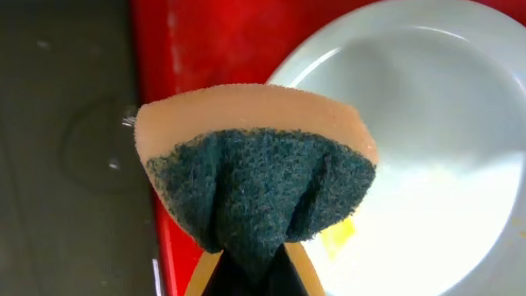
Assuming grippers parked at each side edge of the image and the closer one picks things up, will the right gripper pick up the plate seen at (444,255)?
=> yes
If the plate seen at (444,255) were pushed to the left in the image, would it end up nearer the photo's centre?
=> yes
